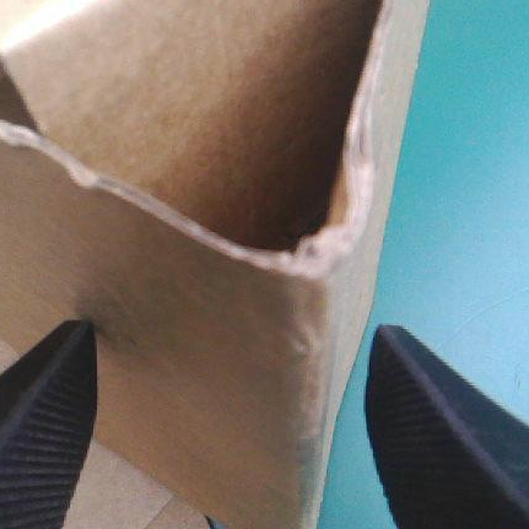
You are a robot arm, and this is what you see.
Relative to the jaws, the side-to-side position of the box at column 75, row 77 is 21mm left.
